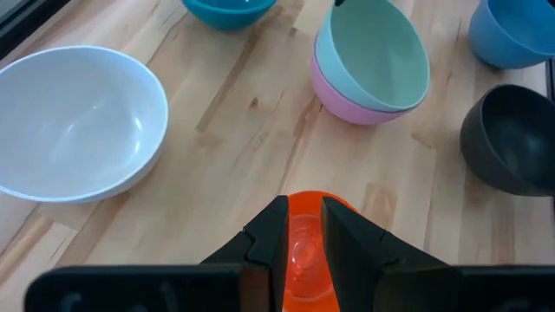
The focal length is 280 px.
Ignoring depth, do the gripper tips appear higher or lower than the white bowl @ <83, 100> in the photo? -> In the photo, the gripper tips appear lower than the white bowl @ <83, 100>.
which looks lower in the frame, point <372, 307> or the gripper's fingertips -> In the frame, point <372, 307> appears lower than the gripper's fingertips.
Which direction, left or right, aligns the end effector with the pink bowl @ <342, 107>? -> For the pink bowl @ <342, 107>, it's right.
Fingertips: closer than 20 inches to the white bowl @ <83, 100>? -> Yes
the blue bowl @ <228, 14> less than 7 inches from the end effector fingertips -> No
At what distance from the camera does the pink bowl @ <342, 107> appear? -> Maybe 13.1 inches.
